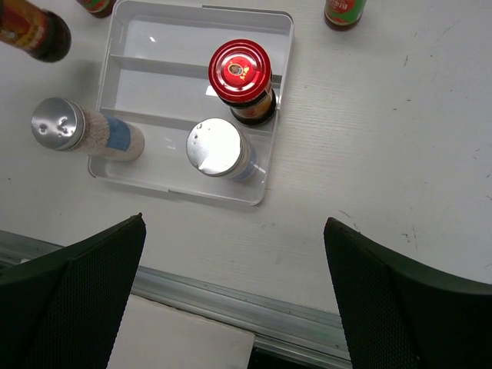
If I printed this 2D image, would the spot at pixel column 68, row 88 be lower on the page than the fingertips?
no
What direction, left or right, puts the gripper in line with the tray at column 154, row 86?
left
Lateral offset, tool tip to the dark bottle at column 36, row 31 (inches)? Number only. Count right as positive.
-10
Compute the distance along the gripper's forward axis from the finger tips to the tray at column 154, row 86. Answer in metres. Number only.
0.34
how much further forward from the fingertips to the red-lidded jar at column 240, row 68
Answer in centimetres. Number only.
21
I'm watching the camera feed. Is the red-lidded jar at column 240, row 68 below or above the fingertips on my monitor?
above
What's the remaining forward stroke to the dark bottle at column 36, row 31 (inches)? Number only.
11
